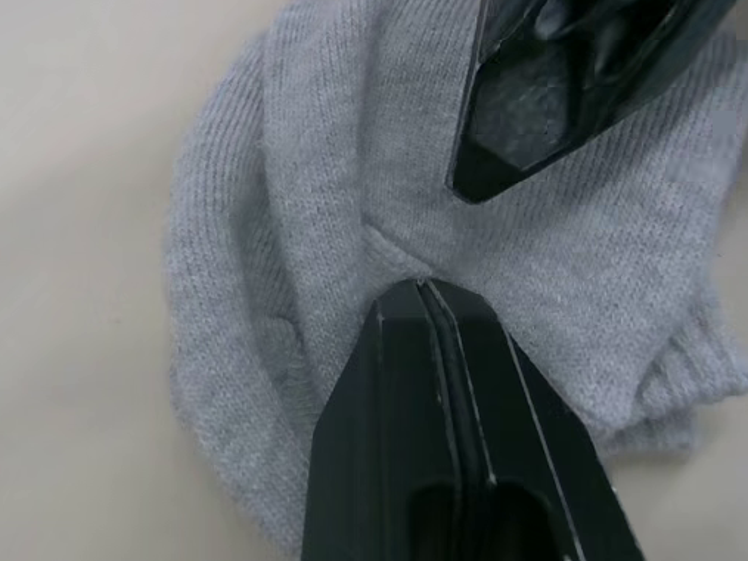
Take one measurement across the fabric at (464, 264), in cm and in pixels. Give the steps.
True span ≈ 7.9 cm
Edges: (167, 261), (707, 267)
Apparent span = √((707 - 167)² + (267 - 261)²) = 540 px
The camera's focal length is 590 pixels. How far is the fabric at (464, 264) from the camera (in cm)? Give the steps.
Distance = focal length × true span / apparent span = 590 × 7.9 / 540 = 8.6 cm
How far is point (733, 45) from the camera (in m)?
0.09
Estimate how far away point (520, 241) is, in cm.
9.3
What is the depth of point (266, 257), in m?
0.09
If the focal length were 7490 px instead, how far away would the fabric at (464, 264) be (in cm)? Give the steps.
Distance = focal length × true span / apparent span = 7490 × 7.9 / 540 = 109.6 cm
